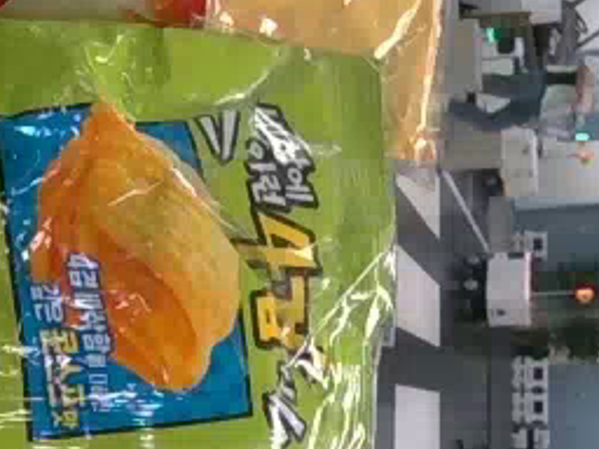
Question: Distance of point (24, 148) from the lens, in inches? Digits only.
Answer: 8

Question: What's the z-distance of point (354, 33) from the camera, in inches? Digits only.
Answer: 9

Question: Depth of point (303, 76) from the viewer, in inches? Digits only.
Answer: 9

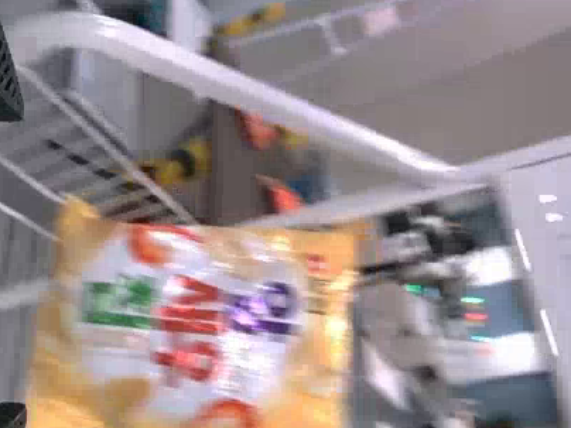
Question: Distance of point (269, 302) from the lens, in inches? Digits only.
Answer: 16

Question: What's the z-distance of point (157, 294) from the camera, in inches? Digits only.
Answer: 16

Question: Depth of point (167, 65) from the viewer, in inches? Digits only.
Answer: 12

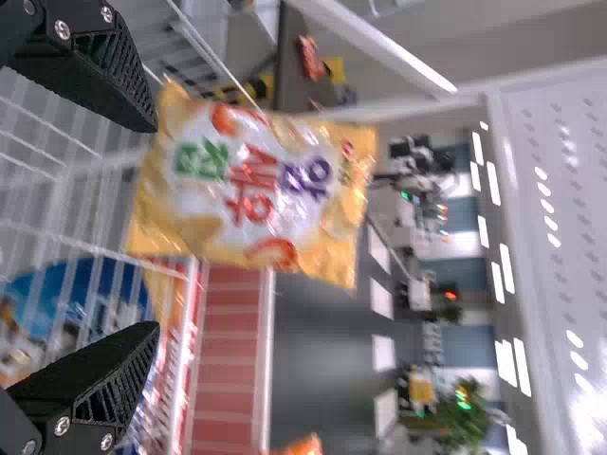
Question: Distance of point (337, 95) from the lens, in inches? Digits only.
Answer: 72

Question: What's the z-distance of point (182, 334) from the camera, in inches? Digits only.
Answer: 17

Question: Depth of point (18, 22) from the viewer, in inches? Digits only.
Answer: 4

